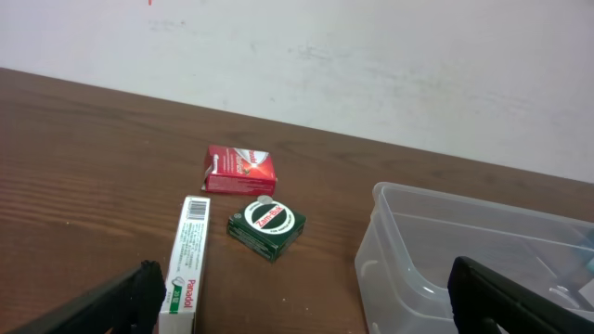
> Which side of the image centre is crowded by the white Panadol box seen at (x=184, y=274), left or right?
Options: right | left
left
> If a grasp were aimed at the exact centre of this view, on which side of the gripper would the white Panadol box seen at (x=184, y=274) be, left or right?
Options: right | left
left
